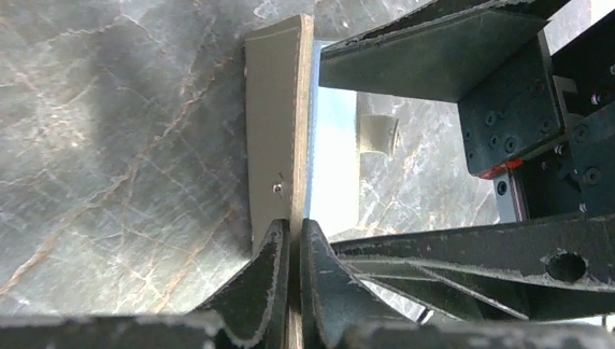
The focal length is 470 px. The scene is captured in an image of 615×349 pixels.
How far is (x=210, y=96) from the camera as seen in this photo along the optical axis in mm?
191

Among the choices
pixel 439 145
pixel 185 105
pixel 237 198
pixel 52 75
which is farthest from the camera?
pixel 439 145

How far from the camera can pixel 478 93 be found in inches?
7.87

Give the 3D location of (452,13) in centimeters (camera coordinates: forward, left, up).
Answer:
(16.1, -5.0, 5.6)

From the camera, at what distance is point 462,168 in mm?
370

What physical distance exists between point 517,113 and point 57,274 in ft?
0.58

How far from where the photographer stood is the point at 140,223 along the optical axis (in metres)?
0.18

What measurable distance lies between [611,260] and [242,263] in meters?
0.15

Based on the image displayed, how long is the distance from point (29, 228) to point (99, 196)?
2.4 centimetres

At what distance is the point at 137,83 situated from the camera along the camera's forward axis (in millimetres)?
168

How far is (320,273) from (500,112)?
12.4cm

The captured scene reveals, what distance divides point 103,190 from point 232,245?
0.217 ft

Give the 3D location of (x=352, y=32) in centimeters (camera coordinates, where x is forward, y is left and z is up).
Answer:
(25.0, -2.4, 7.6)

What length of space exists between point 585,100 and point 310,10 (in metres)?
0.13

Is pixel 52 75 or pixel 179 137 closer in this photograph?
pixel 52 75

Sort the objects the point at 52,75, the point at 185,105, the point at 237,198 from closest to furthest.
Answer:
the point at 52,75
the point at 185,105
the point at 237,198

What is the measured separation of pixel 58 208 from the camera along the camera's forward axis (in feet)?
0.51

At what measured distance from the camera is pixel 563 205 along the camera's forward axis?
0.17 m

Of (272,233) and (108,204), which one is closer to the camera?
(272,233)

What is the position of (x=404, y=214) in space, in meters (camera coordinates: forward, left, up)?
(0.316, -0.066, -0.027)

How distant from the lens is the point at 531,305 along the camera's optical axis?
157 mm

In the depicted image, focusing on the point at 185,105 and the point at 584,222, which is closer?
the point at 584,222

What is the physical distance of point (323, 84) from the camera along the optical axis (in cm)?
19.2
